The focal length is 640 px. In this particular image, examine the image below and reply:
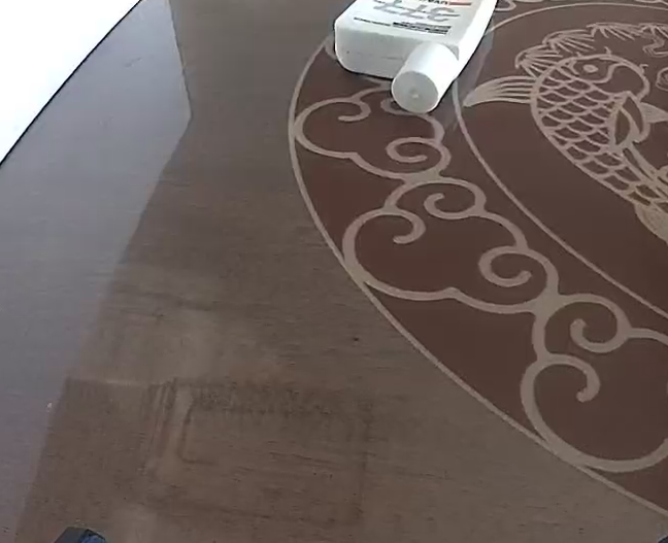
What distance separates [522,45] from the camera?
0.792 feet

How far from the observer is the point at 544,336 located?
142mm

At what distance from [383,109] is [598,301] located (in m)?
0.099

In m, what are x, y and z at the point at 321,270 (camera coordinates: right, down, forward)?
(-0.003, 0.000, 0.160)

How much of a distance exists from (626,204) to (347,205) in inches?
3.22

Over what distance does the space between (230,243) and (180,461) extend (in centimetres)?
6.3

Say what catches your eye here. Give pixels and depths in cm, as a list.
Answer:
- white flat bottle (414, 28): 21.4 cm

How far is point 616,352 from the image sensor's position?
13.8cm

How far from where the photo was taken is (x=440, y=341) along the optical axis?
0.143 meters

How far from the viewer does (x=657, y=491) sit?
0.373ft

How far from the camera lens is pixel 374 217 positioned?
0.172 meters

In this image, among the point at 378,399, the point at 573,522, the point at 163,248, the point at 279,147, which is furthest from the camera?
the point at 279,147

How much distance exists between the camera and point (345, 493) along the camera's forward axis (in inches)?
4.70

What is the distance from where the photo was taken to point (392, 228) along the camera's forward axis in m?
0.169

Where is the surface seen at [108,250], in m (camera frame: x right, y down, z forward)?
(-0.063, -0.007, 0.170)

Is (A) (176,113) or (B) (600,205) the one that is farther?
(A) (176,113)

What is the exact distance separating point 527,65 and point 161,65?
5.68 inches
